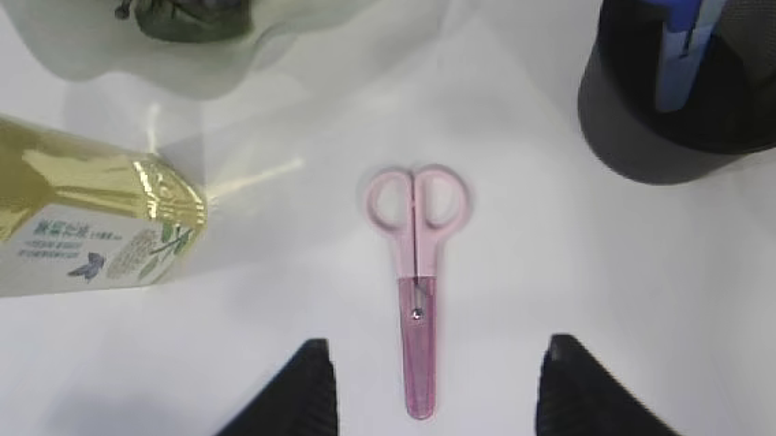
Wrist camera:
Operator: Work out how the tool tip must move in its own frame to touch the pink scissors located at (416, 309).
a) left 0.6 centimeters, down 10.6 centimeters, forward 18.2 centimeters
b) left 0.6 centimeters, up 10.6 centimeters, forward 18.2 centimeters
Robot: a) left 0.6 centimeters, down 10.6 centimeters, forward 18.2 centimeters
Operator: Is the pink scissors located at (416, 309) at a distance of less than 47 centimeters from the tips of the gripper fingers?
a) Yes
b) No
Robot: a) Yes
